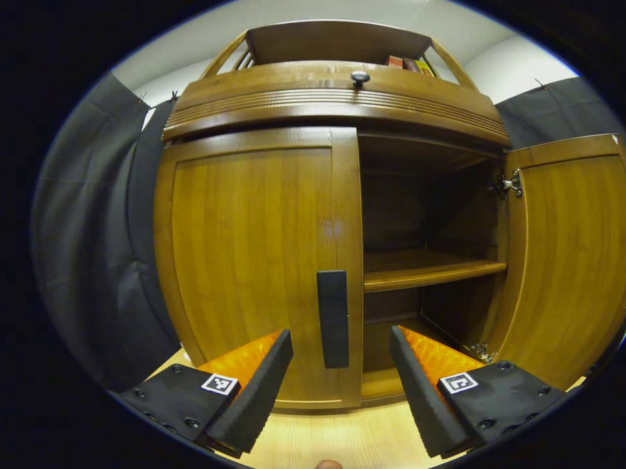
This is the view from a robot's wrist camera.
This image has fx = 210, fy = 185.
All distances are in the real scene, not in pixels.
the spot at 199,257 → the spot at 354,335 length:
0.227 m
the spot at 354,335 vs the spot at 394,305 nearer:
the spot at 354,335
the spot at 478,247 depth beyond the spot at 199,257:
0.078 m
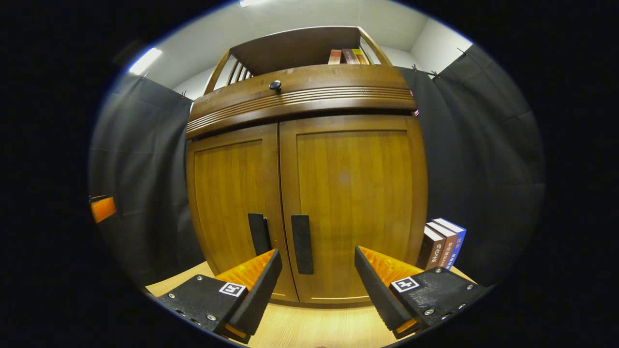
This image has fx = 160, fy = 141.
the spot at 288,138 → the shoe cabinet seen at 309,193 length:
0.128 m
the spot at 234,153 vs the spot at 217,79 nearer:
the spot at 234,153
